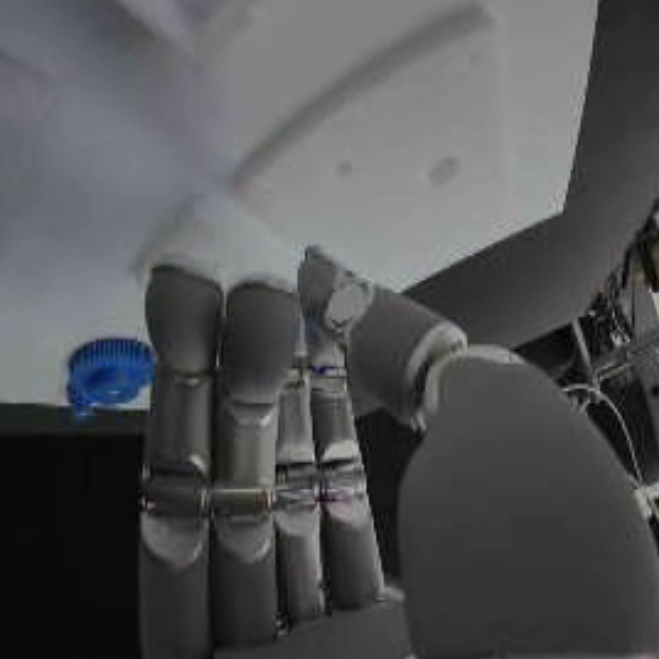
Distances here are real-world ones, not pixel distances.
[request] Pixel (x=387, y=57) to pixel (x=392, y=148), how far? No need to be exact.
[reply] 4 centimeters
[request] I want to know how far pixel (x=387, y=57) is from the camera. No need to be exact.
[reply] 11 centimeters
[request] Depth to pixel (x=527, y=308), please. No need to be exact.
[reply] 41 centimeters
[request] Camera distance of pixel (x=571, y=284)? No need to be exact.
[reply] 36 centimeters
[request] From where this photo was taken, how far away is pixel (x=392, y=148)? No need to be exact.
[reply] 14 centimeters
[request] Is it the case that pixel (x=217, y=141) is closer to the camera than pixel (x=556, y=308)?
[reply] yep
[request] distance from camera to pixel (x=399, y=232)? No need to be exact.
[reply] 20 centimeters
